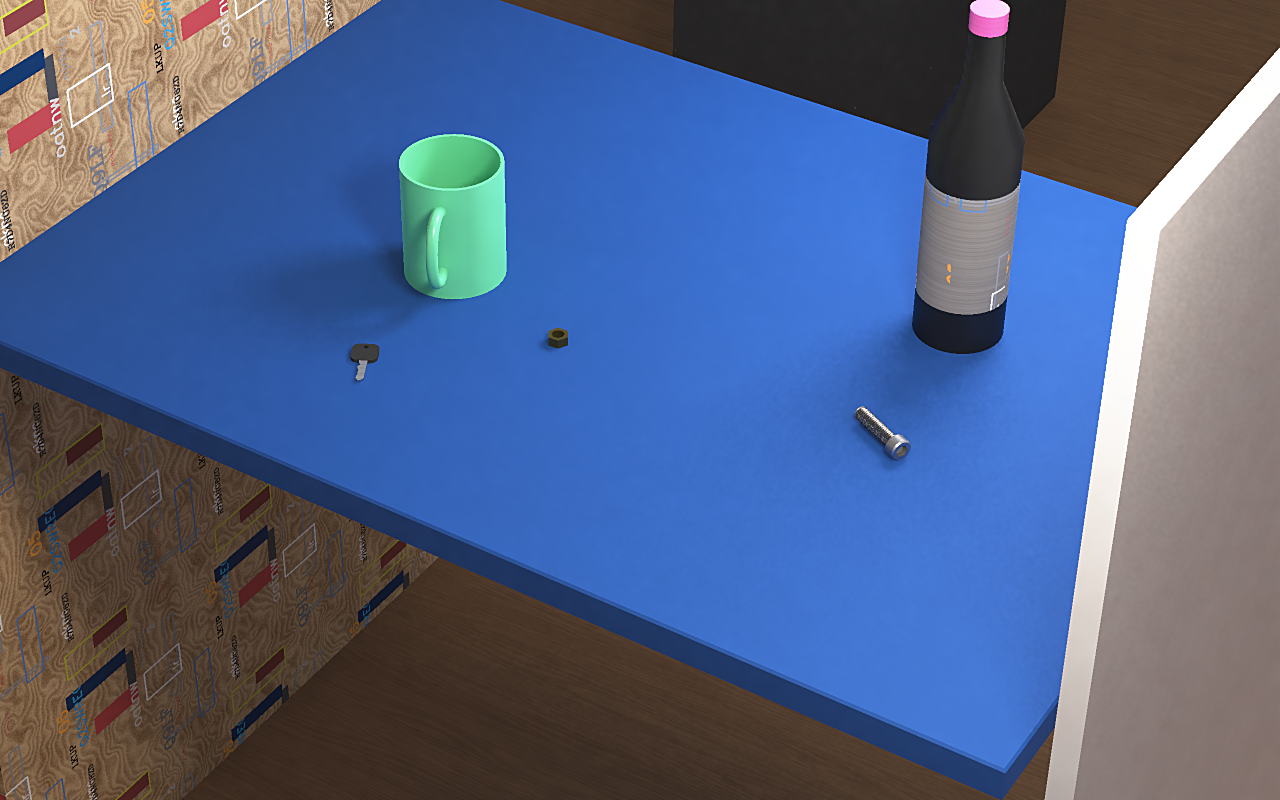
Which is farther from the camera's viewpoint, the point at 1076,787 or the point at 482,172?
the point at 482,172

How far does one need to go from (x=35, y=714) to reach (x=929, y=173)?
103.3 cm

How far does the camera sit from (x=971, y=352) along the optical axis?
226.0 centimetres

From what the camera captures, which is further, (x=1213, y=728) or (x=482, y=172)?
(x=482, y=172)

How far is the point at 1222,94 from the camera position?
4.082 metres

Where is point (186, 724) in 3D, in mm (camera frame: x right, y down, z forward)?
(-472, 337, 2861)

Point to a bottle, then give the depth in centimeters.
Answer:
[970, 199], 216.9 centimeters

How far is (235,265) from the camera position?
234.9 centimetres

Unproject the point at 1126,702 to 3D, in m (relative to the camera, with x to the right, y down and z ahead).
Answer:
(0.332, 0.207, 1.879)

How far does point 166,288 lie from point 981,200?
2.259 ft

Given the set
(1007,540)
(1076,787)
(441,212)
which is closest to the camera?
(1076,787)

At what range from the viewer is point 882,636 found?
1.984m

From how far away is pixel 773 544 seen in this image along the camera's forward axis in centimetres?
206.5

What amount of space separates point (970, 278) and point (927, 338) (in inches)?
2.97

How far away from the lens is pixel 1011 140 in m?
2.153

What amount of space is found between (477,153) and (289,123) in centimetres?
28.7

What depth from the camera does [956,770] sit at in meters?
1.903

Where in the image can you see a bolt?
(884, 434)

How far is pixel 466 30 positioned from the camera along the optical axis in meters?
2.675
